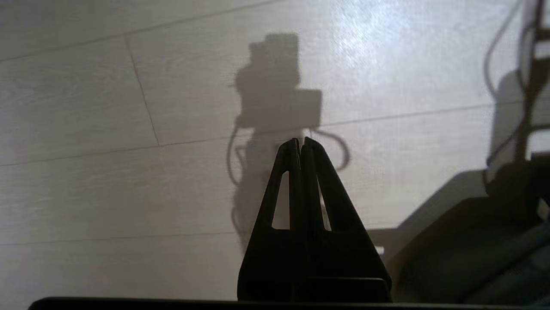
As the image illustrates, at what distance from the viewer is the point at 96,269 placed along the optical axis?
630 mm

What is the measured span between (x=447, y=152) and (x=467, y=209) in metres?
0.11

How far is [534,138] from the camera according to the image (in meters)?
0.42

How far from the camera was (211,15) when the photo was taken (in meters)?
0.43

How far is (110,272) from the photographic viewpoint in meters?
0.62

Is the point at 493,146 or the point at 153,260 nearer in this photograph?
the point at 493,146

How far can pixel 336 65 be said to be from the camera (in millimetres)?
427

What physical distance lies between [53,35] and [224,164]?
364 mm

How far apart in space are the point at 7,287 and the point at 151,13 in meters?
0.77

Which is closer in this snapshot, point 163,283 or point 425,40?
point 425,40

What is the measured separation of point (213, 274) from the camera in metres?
0.59

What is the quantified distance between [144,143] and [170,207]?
13.5 centimetres

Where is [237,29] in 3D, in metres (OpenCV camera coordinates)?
(-0.060, -0.199, 0.428)

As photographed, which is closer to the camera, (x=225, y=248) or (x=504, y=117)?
(x=504, y=117)

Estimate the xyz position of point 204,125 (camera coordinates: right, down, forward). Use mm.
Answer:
(-125, -59, 485)

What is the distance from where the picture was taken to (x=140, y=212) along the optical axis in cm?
56.1

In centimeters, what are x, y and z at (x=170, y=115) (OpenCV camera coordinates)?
(-18.6, -7.7, 48.7)

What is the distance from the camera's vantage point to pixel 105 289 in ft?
2.10

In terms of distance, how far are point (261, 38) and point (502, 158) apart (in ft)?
1.39

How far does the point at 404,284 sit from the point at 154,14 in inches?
24.77

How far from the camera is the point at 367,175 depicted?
0.48m
